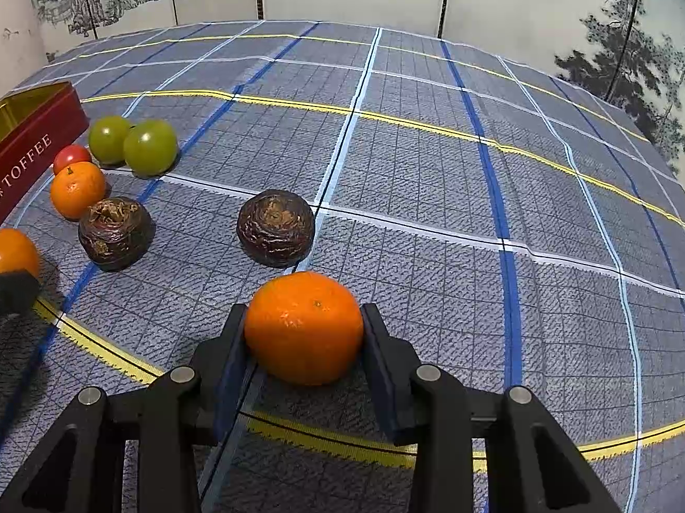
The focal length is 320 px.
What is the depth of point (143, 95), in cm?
28.0
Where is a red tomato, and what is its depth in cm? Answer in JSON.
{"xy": [72, 154], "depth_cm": 17.4}
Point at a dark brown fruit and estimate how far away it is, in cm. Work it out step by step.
Location: (274, 227)
Edge pixels: (238, 218), (313, 237)
Span in the image = √((313 − 238)² + (237 − 218)²) = 77 px
Real span ≈ 3.4 cm
Distance = focal length × real span ÷ span in the image = 320 × 3.4 ÷ 77 = 14.1 cm
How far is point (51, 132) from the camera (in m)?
0.205
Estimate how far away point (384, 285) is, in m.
0.137
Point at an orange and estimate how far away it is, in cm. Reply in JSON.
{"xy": [303, 320], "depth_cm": 9.5}
